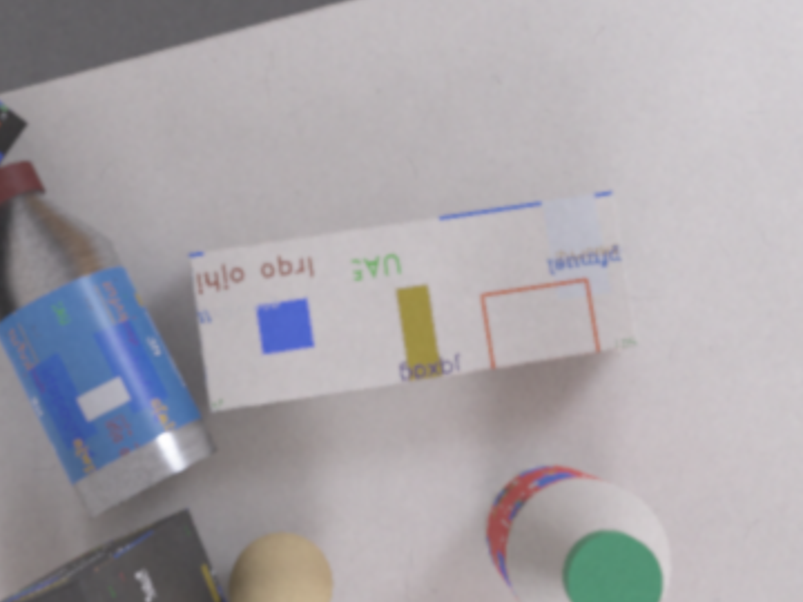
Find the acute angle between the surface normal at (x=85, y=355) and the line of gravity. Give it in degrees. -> 8
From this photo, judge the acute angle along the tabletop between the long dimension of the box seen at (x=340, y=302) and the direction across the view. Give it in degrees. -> 9
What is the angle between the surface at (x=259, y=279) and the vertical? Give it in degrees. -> 90
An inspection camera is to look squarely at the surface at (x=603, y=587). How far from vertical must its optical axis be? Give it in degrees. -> 0
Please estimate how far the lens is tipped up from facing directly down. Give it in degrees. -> 4
